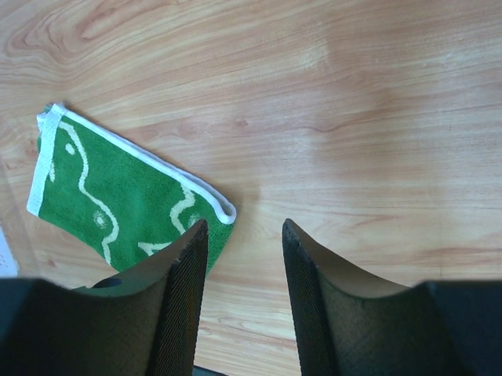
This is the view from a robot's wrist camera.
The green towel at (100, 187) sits 20.9 centimeters from the gripper's fingertips.
